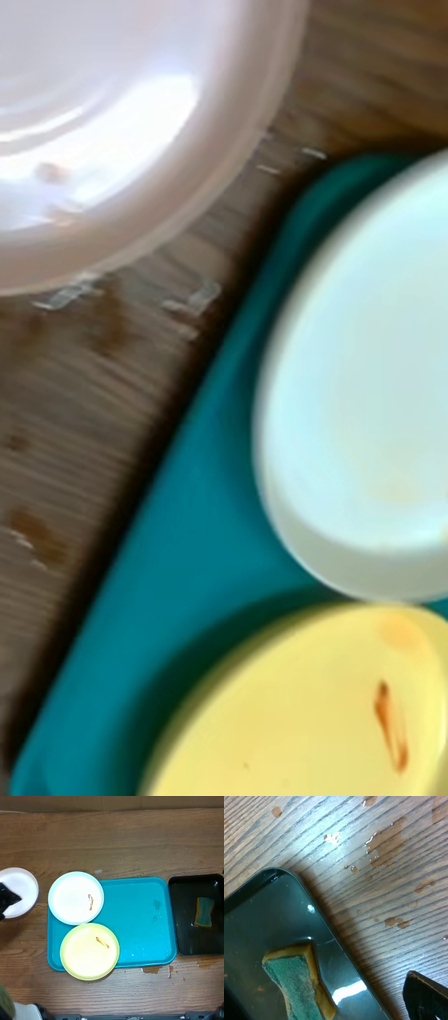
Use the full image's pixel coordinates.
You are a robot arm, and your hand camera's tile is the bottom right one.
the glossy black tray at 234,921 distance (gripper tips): 6.6 in
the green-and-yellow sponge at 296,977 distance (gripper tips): 4.9 in
